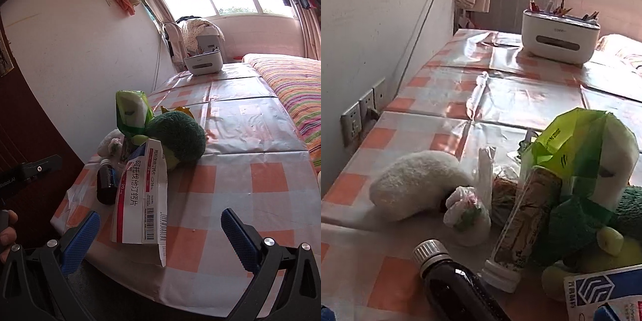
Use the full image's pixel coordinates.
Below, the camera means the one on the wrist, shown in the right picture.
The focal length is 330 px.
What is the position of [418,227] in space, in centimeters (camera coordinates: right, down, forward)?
(-6.2, 6.5, 31.1)

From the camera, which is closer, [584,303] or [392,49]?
[584,303]

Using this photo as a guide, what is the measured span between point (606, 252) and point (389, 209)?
0.189 meters

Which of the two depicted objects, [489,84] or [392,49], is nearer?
[489,84]

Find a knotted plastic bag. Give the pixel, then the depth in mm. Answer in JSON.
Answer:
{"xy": [469, 211], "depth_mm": 265}

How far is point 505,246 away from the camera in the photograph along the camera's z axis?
0.818ft

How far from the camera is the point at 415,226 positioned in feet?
1.029

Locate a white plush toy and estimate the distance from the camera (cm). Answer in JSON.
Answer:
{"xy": [411, 185], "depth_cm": 29.8}

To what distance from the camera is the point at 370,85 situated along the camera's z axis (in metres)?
0.856

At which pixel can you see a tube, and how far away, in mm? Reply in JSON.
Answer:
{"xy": [522, 224], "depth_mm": 251}

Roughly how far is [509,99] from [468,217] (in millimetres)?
369

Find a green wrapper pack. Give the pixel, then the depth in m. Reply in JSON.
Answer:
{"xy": [588, 152], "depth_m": 0.211}

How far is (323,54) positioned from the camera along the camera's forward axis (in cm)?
59.8

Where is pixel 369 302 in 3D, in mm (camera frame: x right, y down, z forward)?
(-92, 114, 237)

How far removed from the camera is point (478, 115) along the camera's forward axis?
52.4 centimetres

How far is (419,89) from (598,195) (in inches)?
17.88

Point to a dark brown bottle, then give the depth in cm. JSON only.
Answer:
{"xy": [469, 308], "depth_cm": 20.6}

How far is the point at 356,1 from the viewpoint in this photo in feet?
2.213

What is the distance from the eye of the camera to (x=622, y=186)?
223 millimetres

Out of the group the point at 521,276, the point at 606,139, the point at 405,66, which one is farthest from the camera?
the point at 405,66

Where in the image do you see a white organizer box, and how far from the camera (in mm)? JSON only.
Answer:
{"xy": [560, 33], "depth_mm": 782}

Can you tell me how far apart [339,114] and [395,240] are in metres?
0.522

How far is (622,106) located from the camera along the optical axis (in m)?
0.648
